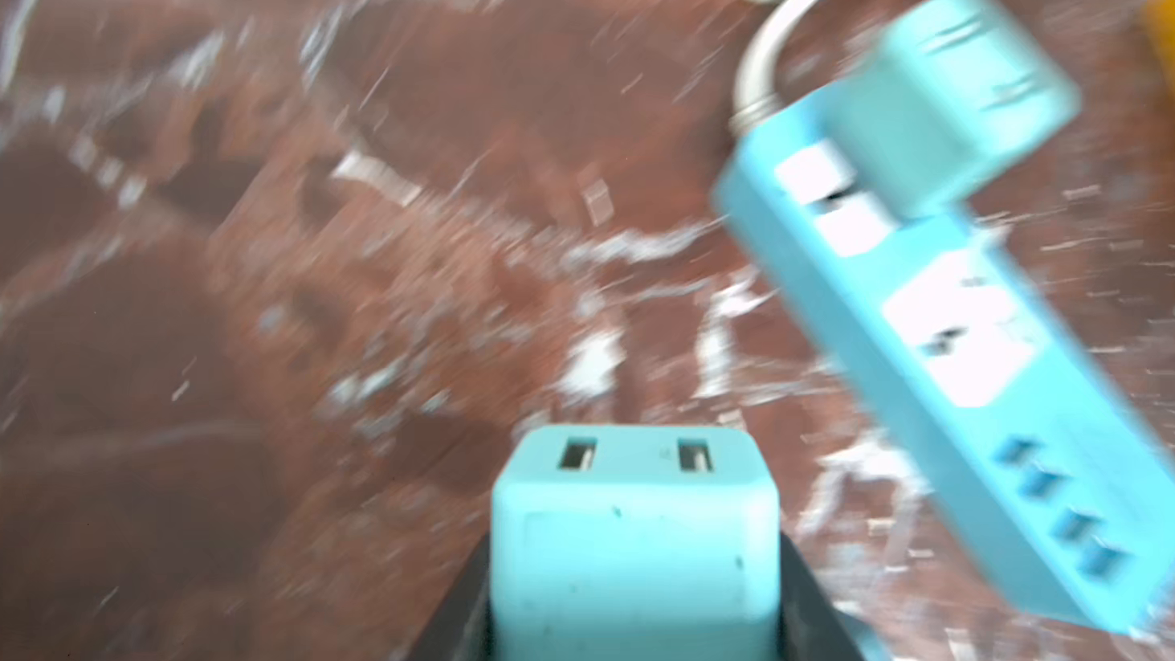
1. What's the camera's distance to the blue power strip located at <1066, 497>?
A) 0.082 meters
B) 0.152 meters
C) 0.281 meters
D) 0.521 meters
B)
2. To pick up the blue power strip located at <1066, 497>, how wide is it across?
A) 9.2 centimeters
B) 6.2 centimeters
B)
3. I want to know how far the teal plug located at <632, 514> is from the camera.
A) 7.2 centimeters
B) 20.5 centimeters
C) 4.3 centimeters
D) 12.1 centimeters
A)
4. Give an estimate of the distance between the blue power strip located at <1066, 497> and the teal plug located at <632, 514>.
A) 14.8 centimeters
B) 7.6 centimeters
A)
